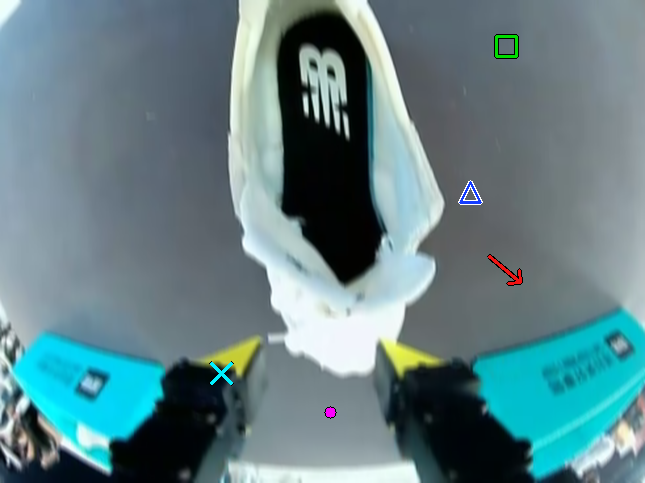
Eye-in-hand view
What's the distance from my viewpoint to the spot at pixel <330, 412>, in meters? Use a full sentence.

The distance between the lens and the spot at pixel <330, 412> is 0.326 m.

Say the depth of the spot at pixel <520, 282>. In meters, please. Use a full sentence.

Seen from the camera, the spot at pixel <520, 282> lies at a depth of 0.241 m.

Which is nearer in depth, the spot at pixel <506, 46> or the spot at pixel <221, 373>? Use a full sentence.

From the camera's viewpoint, the closer of the spot at pixel <506, 46> and the spot at pixel <221, 373> is the spot at pixel <221, 373>.

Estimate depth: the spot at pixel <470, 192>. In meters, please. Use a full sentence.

Measured from the camera, the spot at pixel <470, 192> is 0.209 m away.

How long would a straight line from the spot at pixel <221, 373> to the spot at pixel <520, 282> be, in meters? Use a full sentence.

In the real scene, the spot at pixel <221, 373> and the spot at pixel <520, 282> are separated by 0.294 m, point to point.

